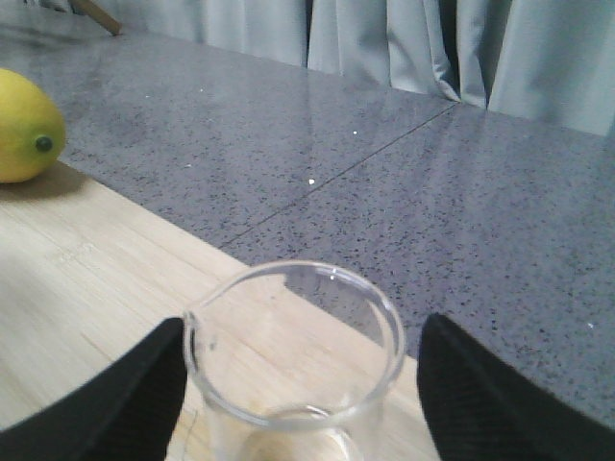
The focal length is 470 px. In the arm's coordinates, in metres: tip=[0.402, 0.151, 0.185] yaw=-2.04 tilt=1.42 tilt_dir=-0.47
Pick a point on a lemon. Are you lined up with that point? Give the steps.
Lemon: at (33, 132)
Going straight down, the gripper lands at: (315, 421)
Error right in the image ≈ -0.144 m
Error up in the image ≈ 0.158 m
Image right, in the arm's axes = (cos(yaw), sin(yaw)) = (cos(-2.04), sin(-2.04)) = (-0.452, -0.892)
Image up, in the arm's axes = (-sin(yaw), cos(yaw)) = (0.892, -0.452)
Move = error right × image right + error up × image up = -0.144 × (-0.452, -0.892) + 0.158 × (0.892, -0.452) = (0.206, 0.057) m
Target = tip + move = (0.402, 0.151) + (0.206, 0.057) = (0.608, 0.208) m
Distance to move = √(0.206² + 0.057²) = 0.214 m
Lined up (within 0.02 m)? 0.214 ≥ 0.02, so no
